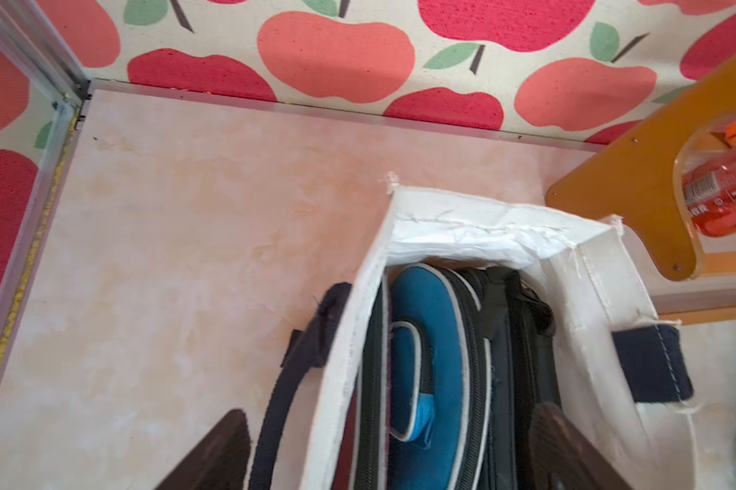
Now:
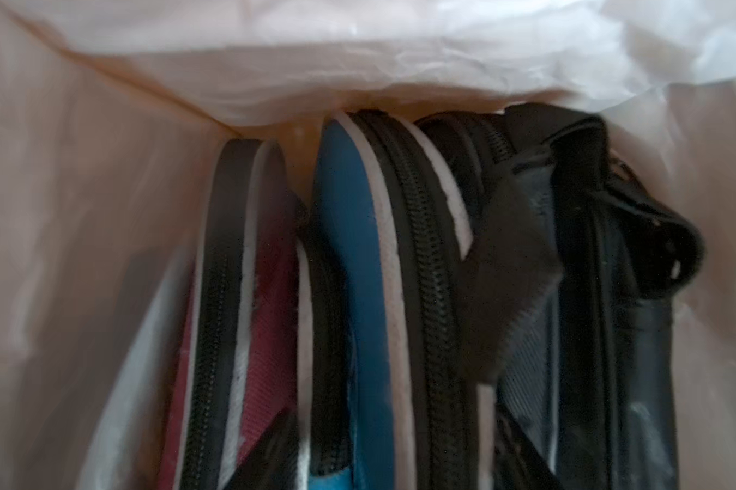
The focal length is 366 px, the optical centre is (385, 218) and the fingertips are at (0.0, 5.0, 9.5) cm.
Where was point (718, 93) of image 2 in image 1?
[547, 261]
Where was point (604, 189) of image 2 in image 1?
[521, 294]
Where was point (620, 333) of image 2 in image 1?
[532, 346]
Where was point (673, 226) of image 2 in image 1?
[549, 307]
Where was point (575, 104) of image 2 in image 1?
[512, 265]
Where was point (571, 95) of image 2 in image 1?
[510, 262]
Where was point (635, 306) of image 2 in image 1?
[536, 337]
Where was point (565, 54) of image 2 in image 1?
[507, 249]
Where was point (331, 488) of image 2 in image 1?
[427, 399]
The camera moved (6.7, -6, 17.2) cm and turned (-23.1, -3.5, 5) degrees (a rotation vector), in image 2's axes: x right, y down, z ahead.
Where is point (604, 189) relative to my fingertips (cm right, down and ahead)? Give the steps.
Same point in image 1: (521, 294)
Lens distortion: small, but non-square pixels can throw off triangulation
Depth ≈ 9.1 cm
Right of the camera = (x - centre x) * depth / focal length = (604 - 385) * 9.1 / 366 = 5.4 cm
Down from the camera = (y - centre y) * depth / focal length = (189 - 218) * 9.1 / 366 = -0.7 cm
From the fingertips = (right, down, depth) - fingertips = (5.4, -0.7, 9.1) - (0.0, 5.0, 9.5) = (5.4, -5.7, -0.4) cm
If I closed now, would that point be between the fingertips? no
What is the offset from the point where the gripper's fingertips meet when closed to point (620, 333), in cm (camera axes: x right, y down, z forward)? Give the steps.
Same point in image 1: (532, 346)
Lens distortion: small, but non-square pixels can throw off triangulation
Depth ≈ 9.0 cm
Right of the camera = (x - centre x) * depth / focal length = (620 - 385) * 9.0 / 366 = 5.8 cm
Down from the camera = (y - centre y) * depth / focal length = (333 - 218) * 9.0 / 366 = 2.8 cm
From the fingertips = (right, down, depth) - fingertips = (5.8, 2.8, 9.0) - (0.0, 5.0, 9.5) = (5.8, -2.2, -0.5) cm
If I closed now, would that point be between the fingertips? no
